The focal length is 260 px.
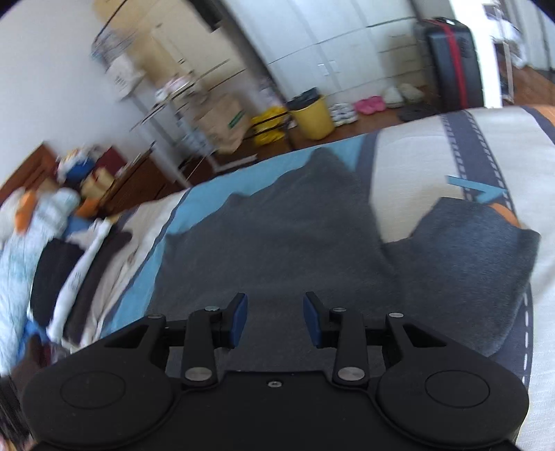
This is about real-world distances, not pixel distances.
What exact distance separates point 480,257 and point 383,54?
5.288ft

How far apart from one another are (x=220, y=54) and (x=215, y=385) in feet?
6.432

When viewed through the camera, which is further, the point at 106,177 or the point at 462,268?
the point at 106,177

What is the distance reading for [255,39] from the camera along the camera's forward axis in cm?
125.1

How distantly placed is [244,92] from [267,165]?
1455 millimetres

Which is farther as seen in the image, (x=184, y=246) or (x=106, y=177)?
(x=106, y=177)

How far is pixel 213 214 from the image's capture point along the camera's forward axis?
1.608ft

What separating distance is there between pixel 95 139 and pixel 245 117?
104.3 centimetres

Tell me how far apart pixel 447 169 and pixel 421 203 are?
0.067m

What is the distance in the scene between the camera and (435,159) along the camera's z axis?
0.912ft

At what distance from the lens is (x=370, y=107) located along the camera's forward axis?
4.317 ft

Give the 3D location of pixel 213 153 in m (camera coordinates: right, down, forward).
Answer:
(-0.422, -0.622, 1.730)

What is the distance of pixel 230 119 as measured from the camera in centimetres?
147.0

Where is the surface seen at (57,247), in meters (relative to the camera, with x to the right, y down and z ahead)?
(-0.534, 0.017, 0.473)

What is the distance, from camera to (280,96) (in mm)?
1551

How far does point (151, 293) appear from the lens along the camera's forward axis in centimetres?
45.0

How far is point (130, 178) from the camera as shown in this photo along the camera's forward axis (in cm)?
120.9

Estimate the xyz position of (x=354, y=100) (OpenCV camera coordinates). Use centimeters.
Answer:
(53.5, -92.6, 145.5)

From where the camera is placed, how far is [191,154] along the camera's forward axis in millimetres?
1805

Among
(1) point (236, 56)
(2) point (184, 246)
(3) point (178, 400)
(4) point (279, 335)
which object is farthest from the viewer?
(1) point (236, 56)

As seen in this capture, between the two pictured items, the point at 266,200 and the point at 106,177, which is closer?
the point at 266,200

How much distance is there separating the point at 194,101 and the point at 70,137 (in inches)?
37.41

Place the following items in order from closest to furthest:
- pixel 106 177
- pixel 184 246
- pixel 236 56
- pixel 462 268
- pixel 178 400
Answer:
pixel 178 400
pixel 462 268
pixel 184 246
pixel 106 177
pixel 236 56
